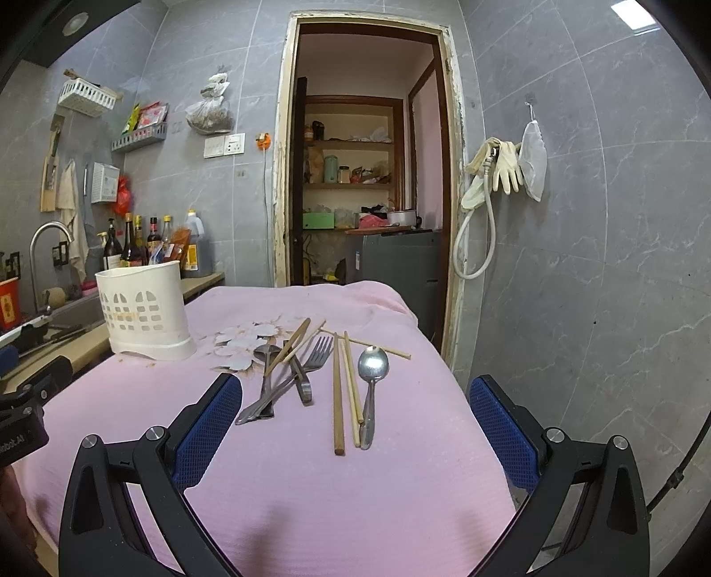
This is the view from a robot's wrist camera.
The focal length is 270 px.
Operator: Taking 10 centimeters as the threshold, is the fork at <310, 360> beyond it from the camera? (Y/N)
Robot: Y
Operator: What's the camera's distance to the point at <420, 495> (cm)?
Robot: 14.2
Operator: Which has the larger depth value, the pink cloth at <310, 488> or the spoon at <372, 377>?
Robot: spoon
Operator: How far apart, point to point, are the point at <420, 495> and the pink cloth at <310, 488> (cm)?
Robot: 7.3
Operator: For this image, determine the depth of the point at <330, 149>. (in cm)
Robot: 210.5
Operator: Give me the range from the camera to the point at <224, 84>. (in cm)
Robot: 71.8
